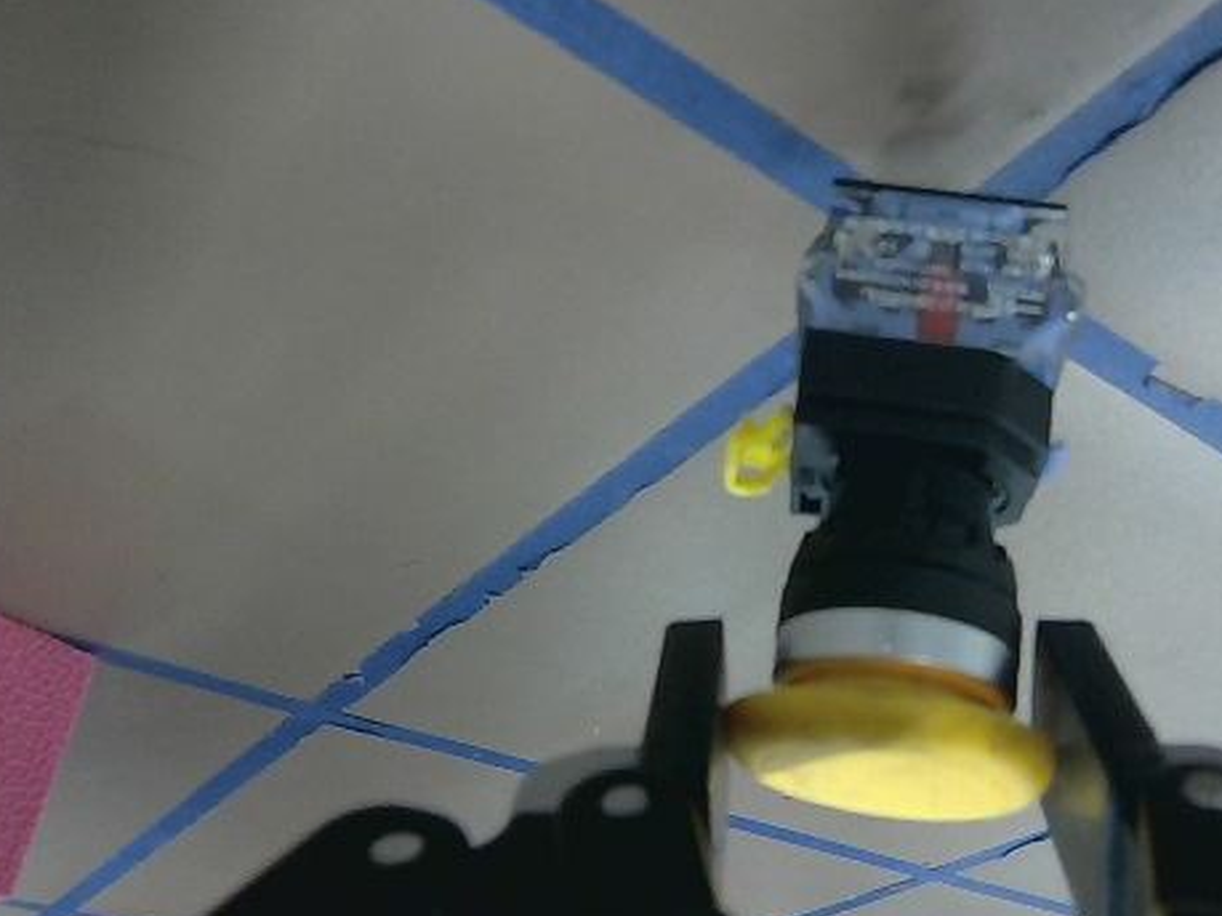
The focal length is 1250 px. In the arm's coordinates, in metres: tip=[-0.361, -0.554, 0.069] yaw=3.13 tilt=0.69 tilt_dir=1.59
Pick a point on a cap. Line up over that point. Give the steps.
Cap: at (882, 749)
Going straight down, the gripper lands at: (883, 674)
Offset right in the picture ≈ -0.002 m
Offset up in the picture ≈ 0.019 m (measured in the arm's xy plane; from this camera angle, the point appears below the landing spot)
Picture right, in the arm's axes = (cos(yaw), sin(yaw)) = (cos(3.13), sin(3.13)) = (-1.000, 0.012)
Picture up, in the arm's axes = (-sin(yaw), cos(yaw)) = (-0.012, -1.000)
Move = offset right · picture right + offset up · picture up = -0.002 · (-1.000, 0.012) + 0.019 · (-0.012, -1.000) = (0.002, -0.019) m
Target = tip + move = (-0.361, -0.554) + (0.002, -0.019) = (-0.359, -0.573) m
Length of the move = √(0.002² + (-0.019)²) = 0.019 m
Already lined up (within 0.02 m)? 0.019 < 0.02, so yes
